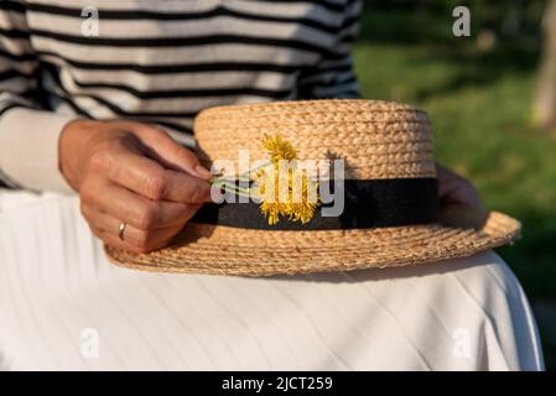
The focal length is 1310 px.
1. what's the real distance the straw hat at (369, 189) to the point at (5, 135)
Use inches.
11.3 in
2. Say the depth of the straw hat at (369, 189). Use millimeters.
924 mm
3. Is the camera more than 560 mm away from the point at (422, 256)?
yes
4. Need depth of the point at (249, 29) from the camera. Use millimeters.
1041 mm
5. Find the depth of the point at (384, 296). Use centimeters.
88.8 cm
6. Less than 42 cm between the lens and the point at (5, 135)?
no
